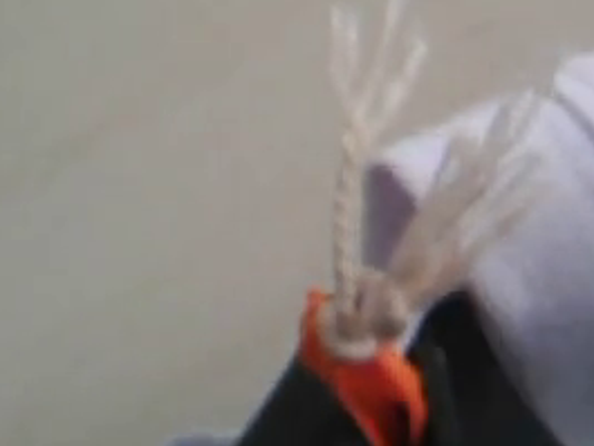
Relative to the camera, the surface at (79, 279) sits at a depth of 295 millimeters.
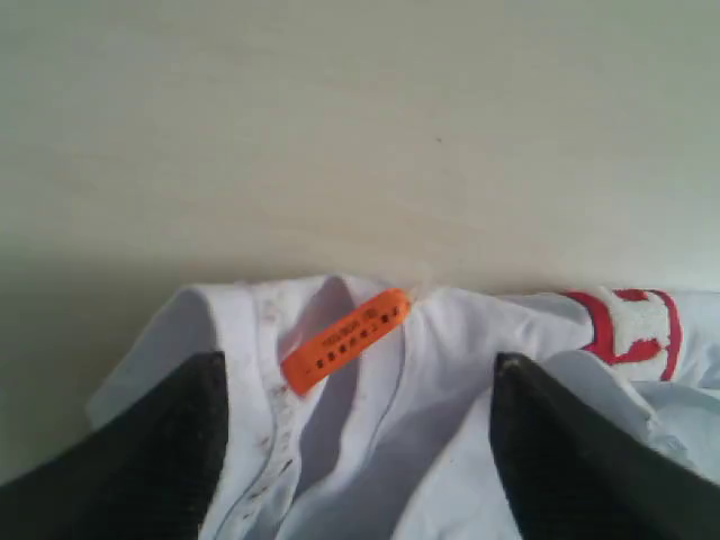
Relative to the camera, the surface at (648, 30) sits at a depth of 370 millimeters.
